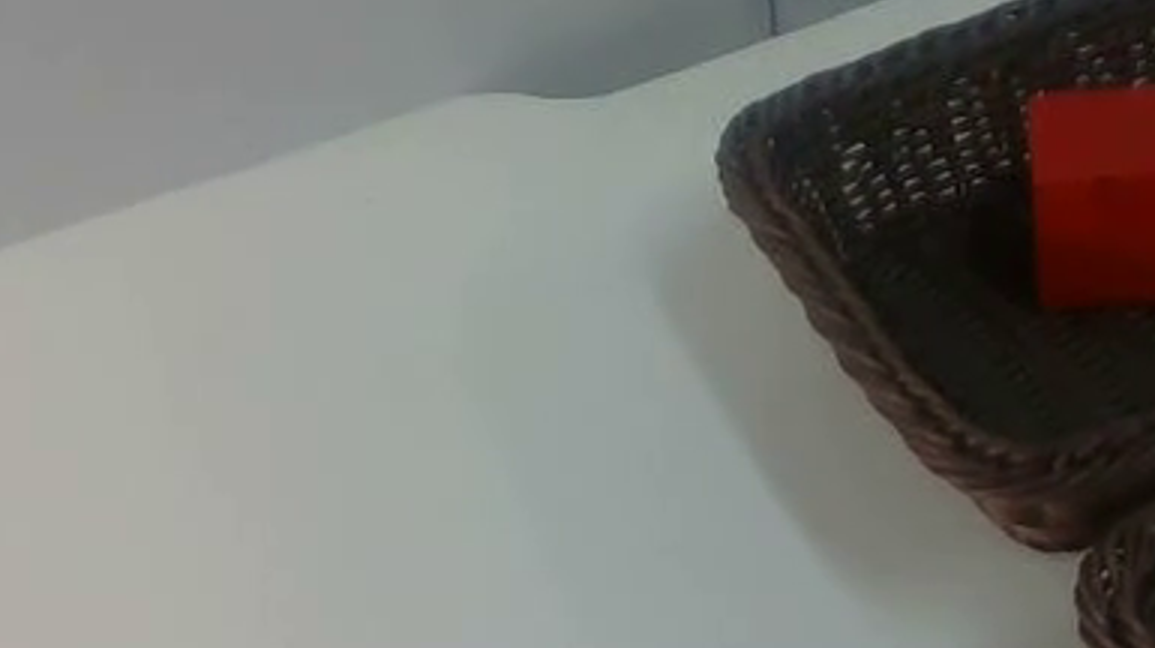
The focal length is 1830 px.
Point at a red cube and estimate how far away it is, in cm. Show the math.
Position in the image: (1114, 193)
Endpoints: (1109, 89), (1120, 304)
Apparent size = sqrt((1120 - 1109)**2 + (304 - 89)**2) = 215 px
Physical size ~ 6.8 cm
Depth = focal length * physical size / apparent size = 1830 * 6.8 / 215 = 57.9 cm
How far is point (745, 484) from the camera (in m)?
0.580
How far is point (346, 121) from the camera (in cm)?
70.6
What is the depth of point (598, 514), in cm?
57.6
